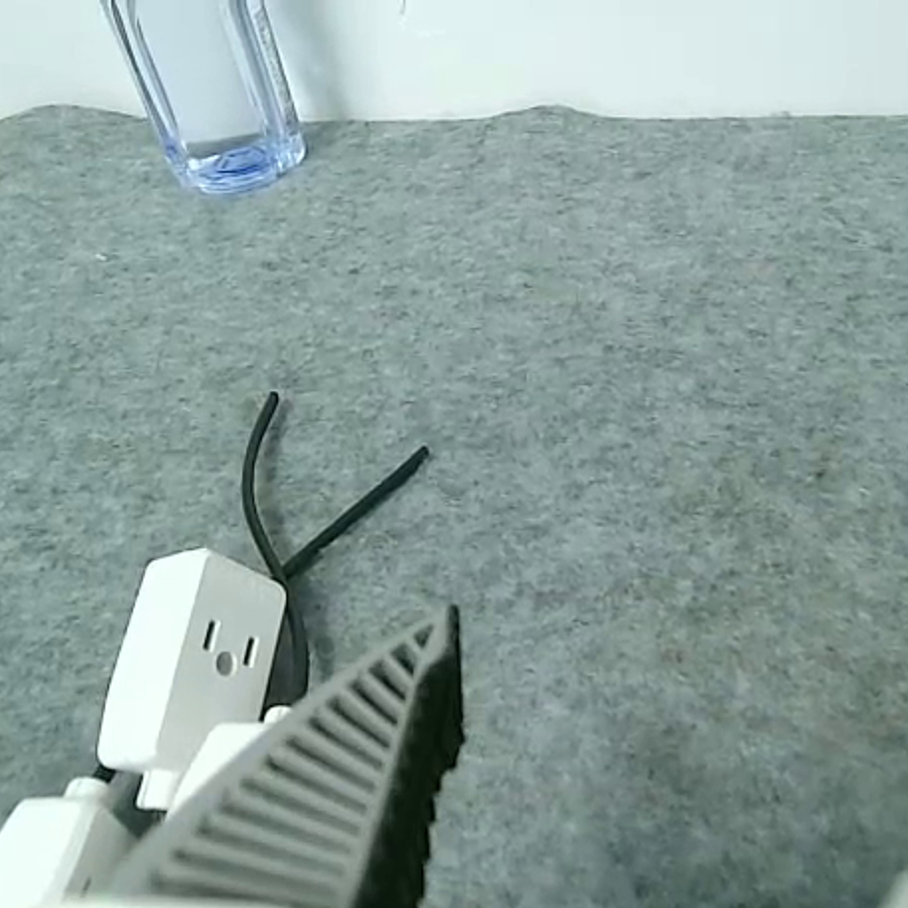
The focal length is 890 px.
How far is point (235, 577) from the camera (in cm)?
21.5
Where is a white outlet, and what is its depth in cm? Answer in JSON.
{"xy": [195, 654], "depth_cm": 20.2}
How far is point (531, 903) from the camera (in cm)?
19.2
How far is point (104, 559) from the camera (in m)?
0.264
